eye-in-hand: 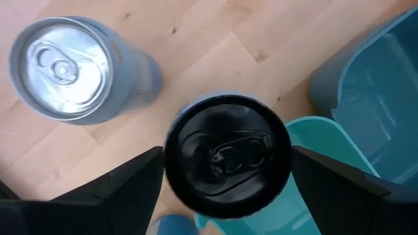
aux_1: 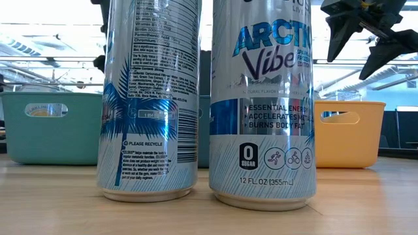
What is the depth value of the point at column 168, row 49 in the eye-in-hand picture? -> 23.0 centimetres
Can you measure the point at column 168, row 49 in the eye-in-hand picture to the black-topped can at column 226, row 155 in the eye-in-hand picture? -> 17.4 centimetres
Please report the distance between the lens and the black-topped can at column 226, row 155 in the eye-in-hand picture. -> 9.1 centimetres
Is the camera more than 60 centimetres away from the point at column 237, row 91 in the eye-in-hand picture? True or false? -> false
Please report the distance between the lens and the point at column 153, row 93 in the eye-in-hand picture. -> 20.9 centimetres
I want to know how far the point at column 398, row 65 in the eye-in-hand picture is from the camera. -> 24.2 centimetres
